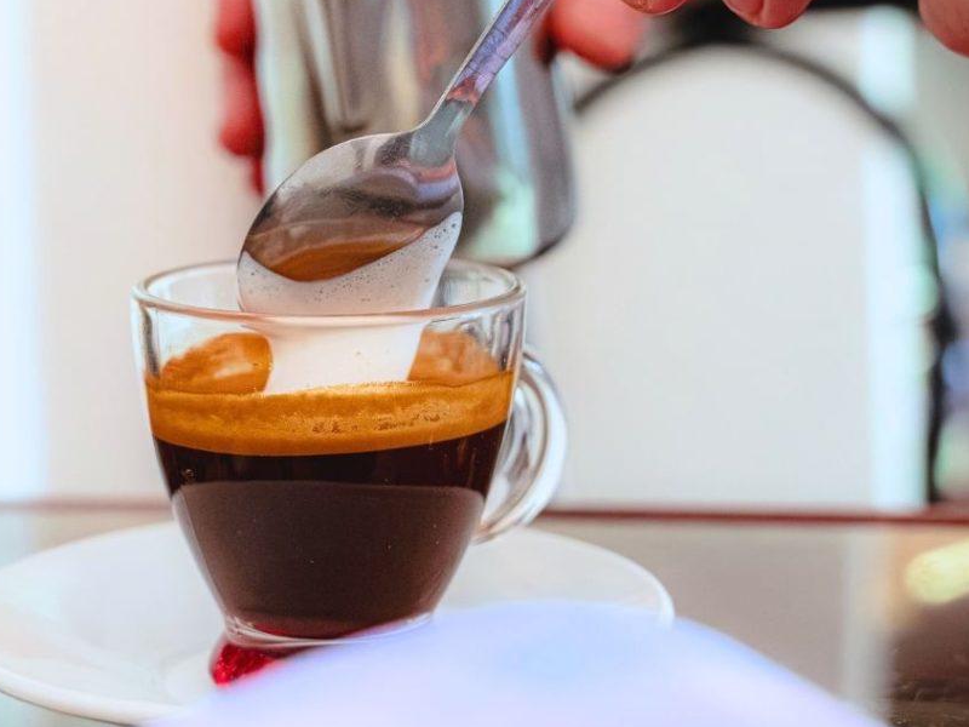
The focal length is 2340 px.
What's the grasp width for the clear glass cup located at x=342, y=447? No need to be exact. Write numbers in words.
Sixty-five millimetres.
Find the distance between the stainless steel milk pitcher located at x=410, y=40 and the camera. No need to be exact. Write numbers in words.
Four hundred eighty-eight millimetres.
